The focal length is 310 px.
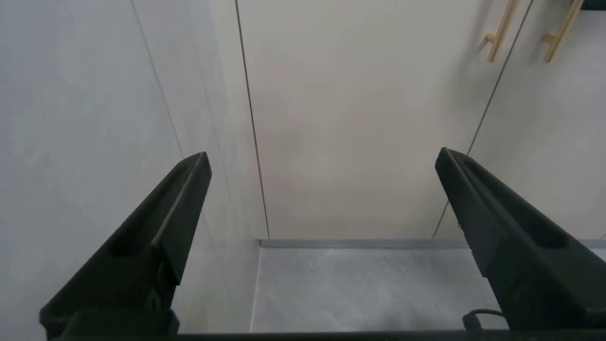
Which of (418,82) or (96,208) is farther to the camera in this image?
(418,82)

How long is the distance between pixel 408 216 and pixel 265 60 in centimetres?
45.3

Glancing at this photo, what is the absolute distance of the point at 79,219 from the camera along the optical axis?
0.17m

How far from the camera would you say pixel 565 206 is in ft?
2.12

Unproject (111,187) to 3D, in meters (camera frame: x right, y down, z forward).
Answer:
(-0.122, 0.008, 0.197)

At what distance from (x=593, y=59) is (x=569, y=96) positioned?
58mm

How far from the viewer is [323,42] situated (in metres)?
0.42

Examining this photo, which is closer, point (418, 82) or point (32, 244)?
point (32, 244)

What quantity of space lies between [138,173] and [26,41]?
0.351 ft

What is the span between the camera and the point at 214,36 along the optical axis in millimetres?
405

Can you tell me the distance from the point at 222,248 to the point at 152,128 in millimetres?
245

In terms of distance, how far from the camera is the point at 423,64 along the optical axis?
450mm

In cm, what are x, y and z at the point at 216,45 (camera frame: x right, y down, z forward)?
(-11.4, -17.4, 41.4)

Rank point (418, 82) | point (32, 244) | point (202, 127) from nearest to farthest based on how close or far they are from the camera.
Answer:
point (32, 244) → point (202, 127) → point (418, 82)

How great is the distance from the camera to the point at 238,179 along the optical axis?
538 millimetres

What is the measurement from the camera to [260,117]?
0.51m

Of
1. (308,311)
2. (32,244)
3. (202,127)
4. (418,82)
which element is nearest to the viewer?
(32,244)

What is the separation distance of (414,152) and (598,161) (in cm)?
35.3

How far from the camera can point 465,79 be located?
0.47 m

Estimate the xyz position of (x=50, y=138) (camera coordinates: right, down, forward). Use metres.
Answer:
(-0.125, -0.018, 0.152)

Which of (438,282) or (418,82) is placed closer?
(418,82)

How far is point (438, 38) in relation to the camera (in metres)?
0.42

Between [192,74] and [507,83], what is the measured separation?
0.46 metres
